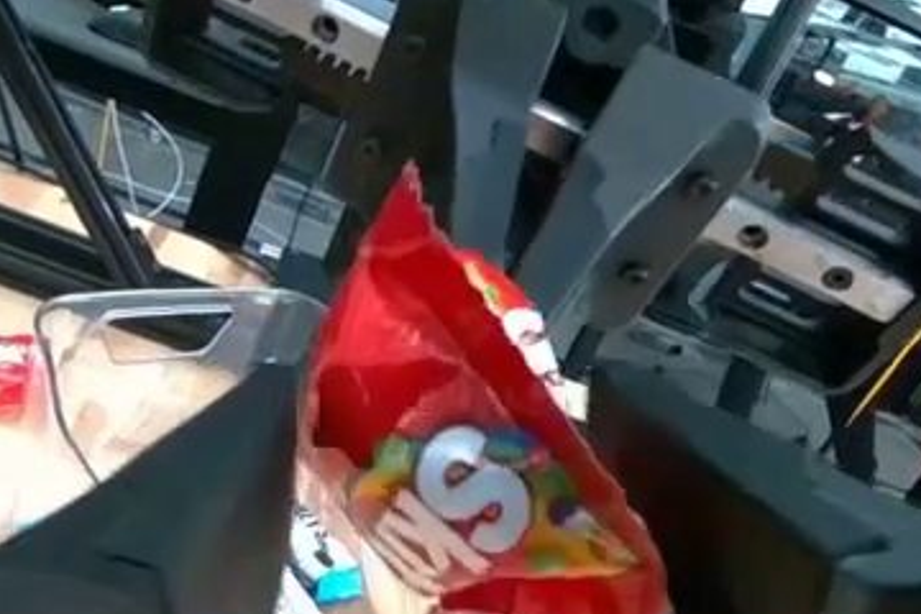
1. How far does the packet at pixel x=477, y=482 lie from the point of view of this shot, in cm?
8.8 cm
